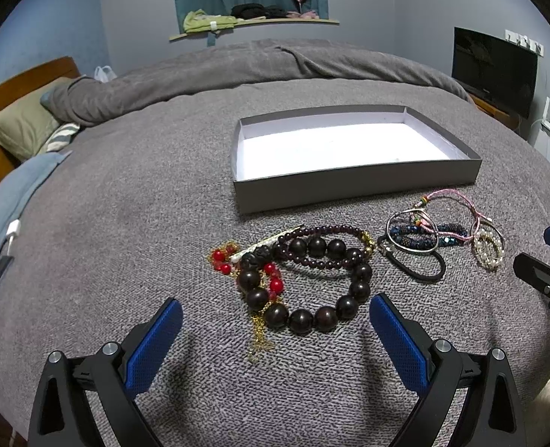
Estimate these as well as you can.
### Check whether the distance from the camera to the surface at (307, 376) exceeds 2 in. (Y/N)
Y

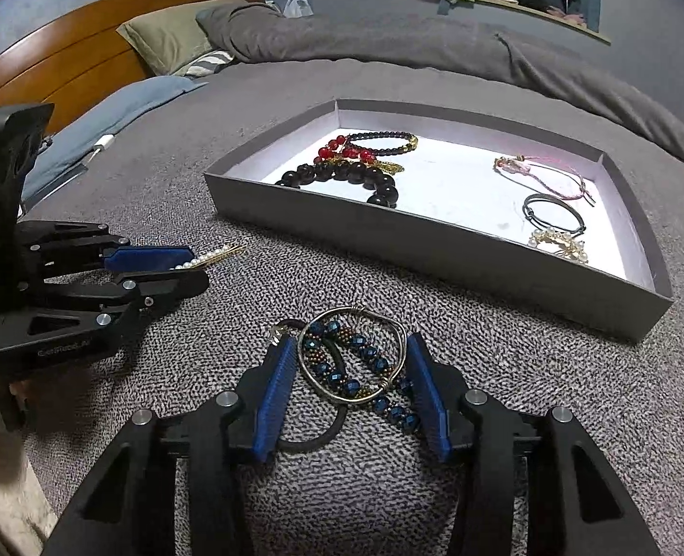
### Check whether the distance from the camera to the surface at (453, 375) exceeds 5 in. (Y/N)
N

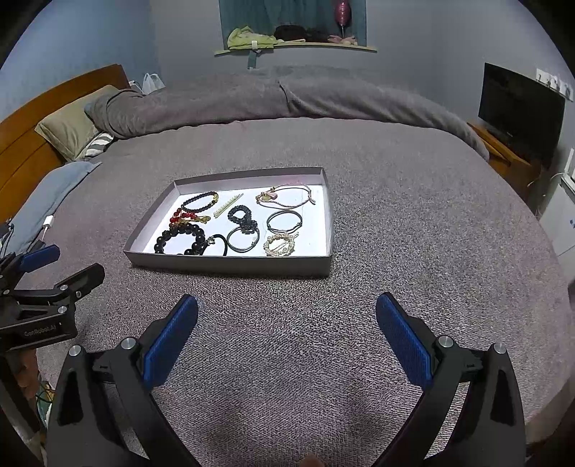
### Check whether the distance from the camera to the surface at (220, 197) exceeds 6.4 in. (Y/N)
Y

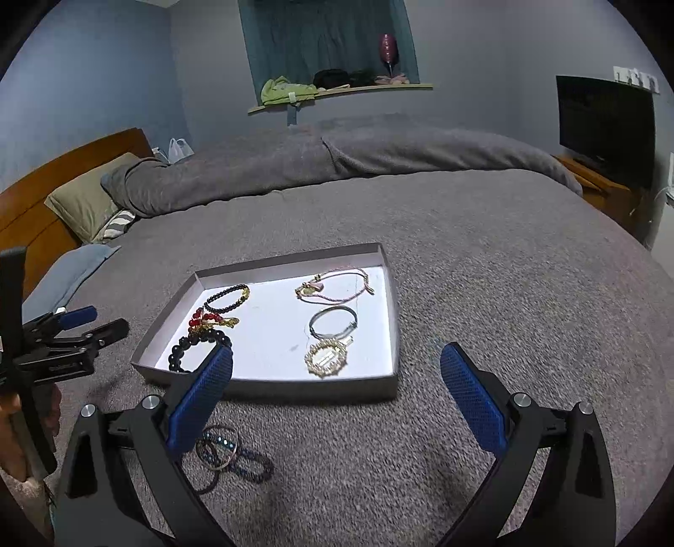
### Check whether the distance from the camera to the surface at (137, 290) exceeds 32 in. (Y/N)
N

